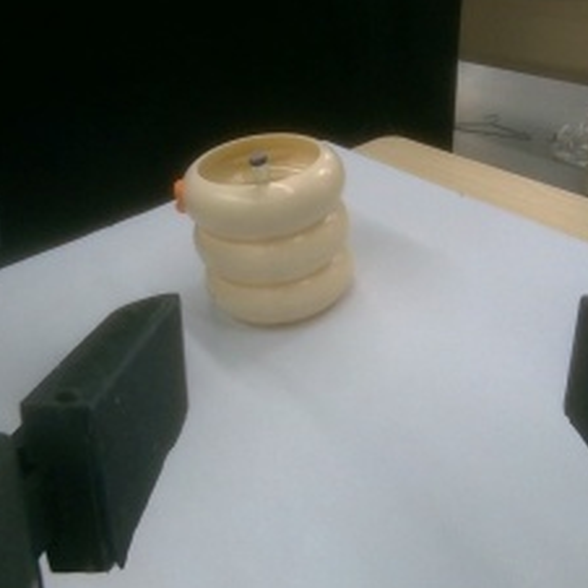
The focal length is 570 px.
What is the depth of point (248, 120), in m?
1.249
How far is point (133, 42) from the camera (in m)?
1.032
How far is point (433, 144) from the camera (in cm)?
156.4
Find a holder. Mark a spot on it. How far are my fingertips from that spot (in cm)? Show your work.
Where the fingertips would meet: at (368, 322), depth: about 11.2 cm
Holder: at (277, 232), depth: about 33.0 cm
Forward = object depth - fingertip depth = 33.0 - 11.2 = 21.8 cm
Right of the fingertips: about -3.6 cm
Down from the fingertips: about -3.9 cm
Distance = sqrt(forward^2 + right^2 + down^2) = sqrt(21.8^2 + (-3.6)^2 + (-3.9)^2) = 22.4 cm
